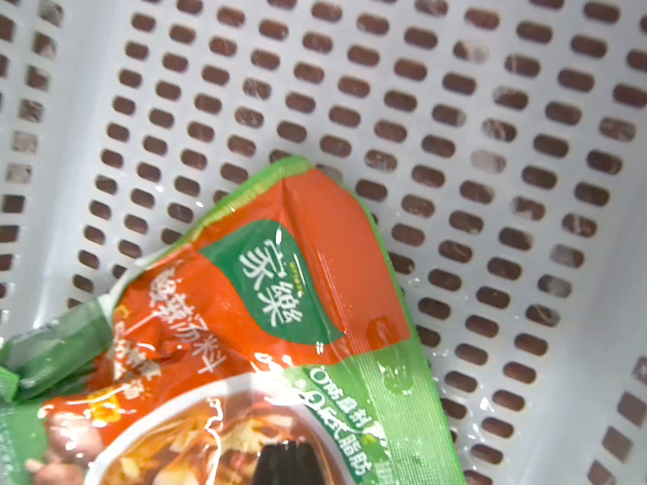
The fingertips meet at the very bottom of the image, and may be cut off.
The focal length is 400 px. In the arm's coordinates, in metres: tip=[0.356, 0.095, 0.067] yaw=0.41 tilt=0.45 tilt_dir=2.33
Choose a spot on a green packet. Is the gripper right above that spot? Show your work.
Green packet: at (246, 343)
Going straight down, the gripper lands at: (305, 416)
Gap right in the picture ≈ -0.018 m
Gap up in the picture ≈ 0.020 m
Picture right, in the arm's axes = (cos(yaw), sin(yaw)) = (cos(0.41), sin(0.41)) = (0.917, 0.399)
Picture up, in the arm's axes = (-sin(yaw), cos(yaw)) = (-0.399, 0.917)
Move = gap right * picture right + gap up * picture up = -0.018 * (0.917, 0.399) + 0.020 * (-0.399, 0.917) = (-0.024, 0.011) m
Goal = tip + move = (0.356, 0.095) + (-0.024, 0.011) = (0.332, 0.106) m
Length of the move = sqrt((-0.024)^2 + 0.011^2) = 0.026 m
Lined up (within 0.02 m)? 0.026 >= 0.02, so no
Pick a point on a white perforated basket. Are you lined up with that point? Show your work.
White perforated basket: at (570, 69)
Going straight down, the gripper lands at: (305, 416)
Gap right in the picture ≈ 0.077 m
Gap up in the picture ≈ 0.096 m
Picture right, in the arm's axes = (cos(yaw), sin(yaw)) = (cos(0.41), sin(0.41)) = (0.917, 0.399)
Picture up, in the arm's axes = (-sin(yaw), cos(yaw)) = (-0.399, 0.917)
Move = gap right * picture right + gap up * picture up = 0.077 * (0.917, 0.399) + 0.096 * (-0.399, 0.917) = (0.032, 0.119) m
Goal = tip + move = (0.356, 0.095) + (0.032, 0.119) = (0.388, 0.214) m
Length of the move = sqrt(0.032^2 + 0.119^2) = 0.123 m
Lined up (within 0.02 m)? 0.123 >= 0.02, so no
